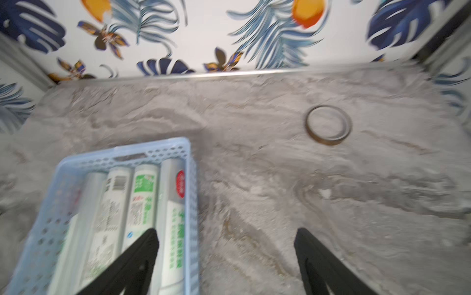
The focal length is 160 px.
Prompt: Going 12 cm along the direction the fingers point: short of the light-blue basket at pixel (152, 147) still?
Response: Yes.

Prompt: If the gripper were to line up with the light-blue basket at pixel (152, 147), would it shift left or right?
Response: left

